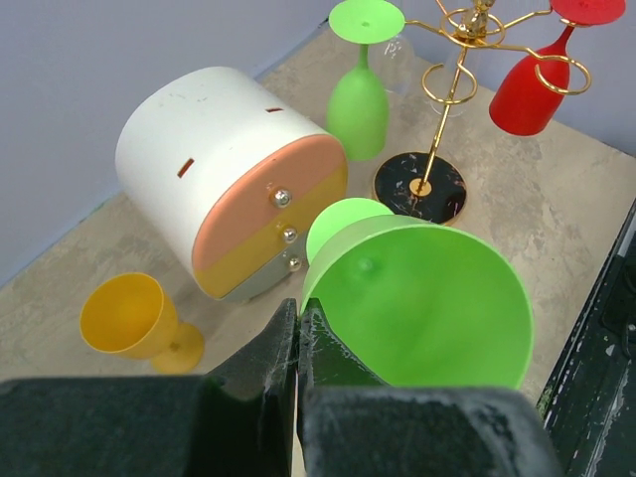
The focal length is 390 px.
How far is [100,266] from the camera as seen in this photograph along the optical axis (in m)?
0.594

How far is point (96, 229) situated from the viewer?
627 mm

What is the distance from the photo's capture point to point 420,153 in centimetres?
67.2

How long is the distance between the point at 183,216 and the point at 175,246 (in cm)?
4.6

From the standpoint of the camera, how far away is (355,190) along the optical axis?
2.167 ft

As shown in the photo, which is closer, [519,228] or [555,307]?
[555,307]

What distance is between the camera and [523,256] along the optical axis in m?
0.599

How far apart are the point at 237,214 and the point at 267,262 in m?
0.120

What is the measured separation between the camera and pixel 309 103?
0.762 m

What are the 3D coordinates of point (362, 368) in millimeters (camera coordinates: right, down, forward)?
(8, 25, 77)

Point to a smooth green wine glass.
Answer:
(427,309)

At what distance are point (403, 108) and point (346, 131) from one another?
33.7 cm

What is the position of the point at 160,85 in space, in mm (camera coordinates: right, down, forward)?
(-272, -261, 641)

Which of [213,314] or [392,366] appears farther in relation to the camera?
[213,314]

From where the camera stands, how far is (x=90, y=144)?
0.592 m

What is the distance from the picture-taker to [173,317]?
42.6cm

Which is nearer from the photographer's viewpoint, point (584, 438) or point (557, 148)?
point (584, 438)

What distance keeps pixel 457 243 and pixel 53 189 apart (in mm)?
636
